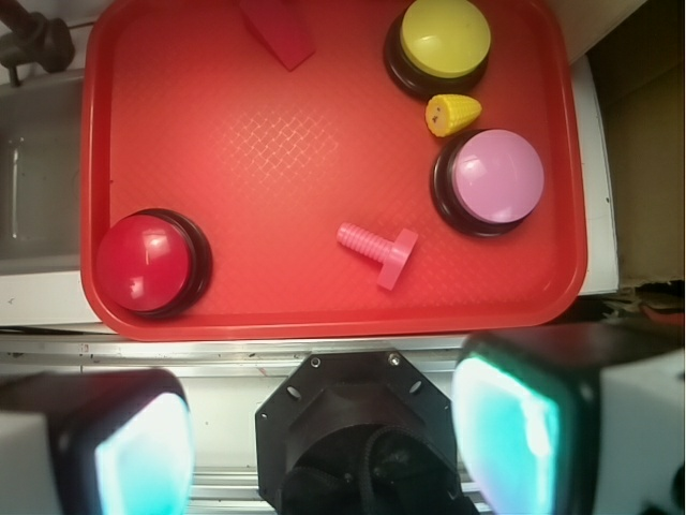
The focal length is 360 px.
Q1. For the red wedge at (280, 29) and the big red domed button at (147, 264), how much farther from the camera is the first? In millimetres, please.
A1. Roughly 41 millimetres

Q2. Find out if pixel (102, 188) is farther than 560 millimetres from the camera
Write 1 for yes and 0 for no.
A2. 0

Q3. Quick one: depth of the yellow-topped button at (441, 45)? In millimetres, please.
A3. Roughly 269 millimetres

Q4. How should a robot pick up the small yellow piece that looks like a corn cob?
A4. Grip it gently around its sides, taking care not to bump the things next to it.

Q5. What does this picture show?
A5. A top-down view, with gripper parts along the bottom edge, shows several colourful domed buttons and small plastic items on a red surface beside a grey sink.

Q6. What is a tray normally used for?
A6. Carrying or holding items

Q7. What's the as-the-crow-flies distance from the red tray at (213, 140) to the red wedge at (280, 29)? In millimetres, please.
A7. Roughly 109 millimetres

